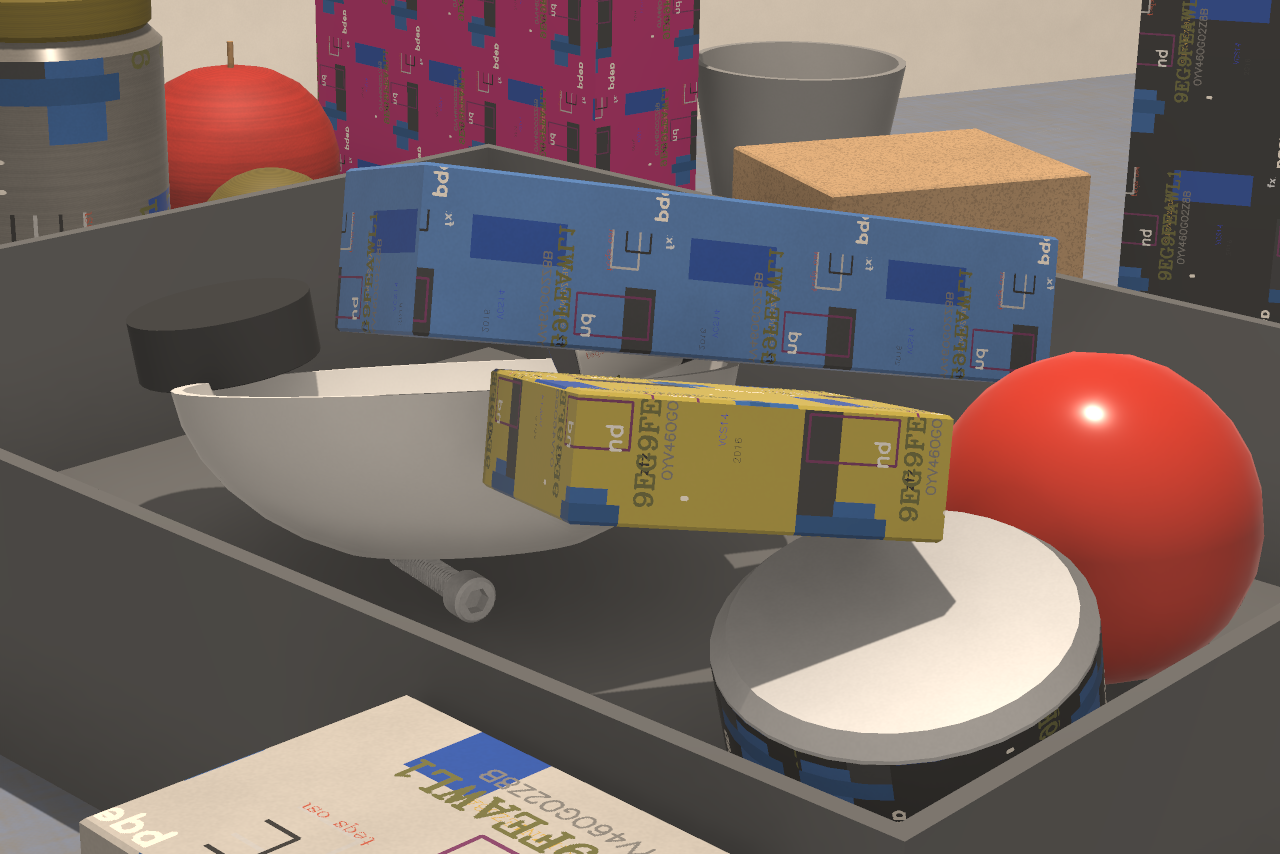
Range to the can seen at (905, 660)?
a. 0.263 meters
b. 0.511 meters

b

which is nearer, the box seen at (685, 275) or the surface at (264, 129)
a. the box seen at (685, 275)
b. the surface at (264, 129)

a

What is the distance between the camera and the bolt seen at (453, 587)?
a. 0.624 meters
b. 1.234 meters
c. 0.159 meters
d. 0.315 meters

a

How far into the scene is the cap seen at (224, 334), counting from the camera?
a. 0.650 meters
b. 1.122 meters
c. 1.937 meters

a

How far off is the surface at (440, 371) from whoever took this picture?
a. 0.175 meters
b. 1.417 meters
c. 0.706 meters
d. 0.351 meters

c

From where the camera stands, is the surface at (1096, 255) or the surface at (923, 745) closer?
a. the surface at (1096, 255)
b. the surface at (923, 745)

b

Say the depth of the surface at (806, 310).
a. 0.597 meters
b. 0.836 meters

a

